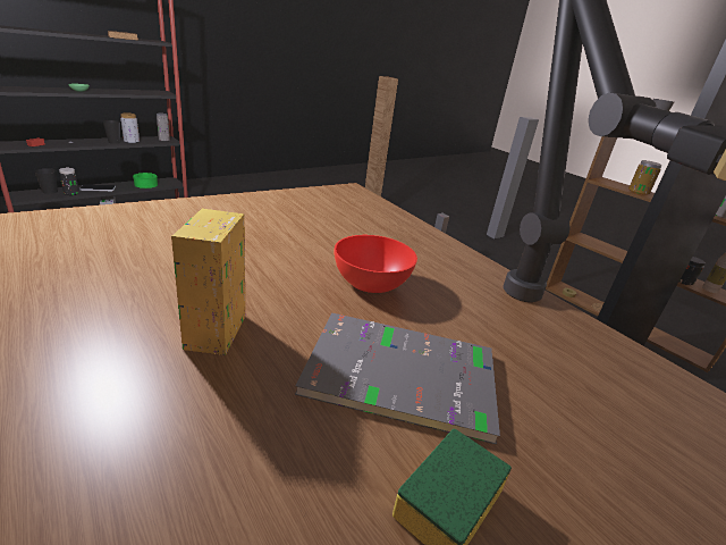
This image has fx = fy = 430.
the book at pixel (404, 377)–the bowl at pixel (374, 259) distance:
0.317 m
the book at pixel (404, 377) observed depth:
0.559 m
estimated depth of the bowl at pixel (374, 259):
0.831 m
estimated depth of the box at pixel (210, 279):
0.521 m
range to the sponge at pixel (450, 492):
0.396 m
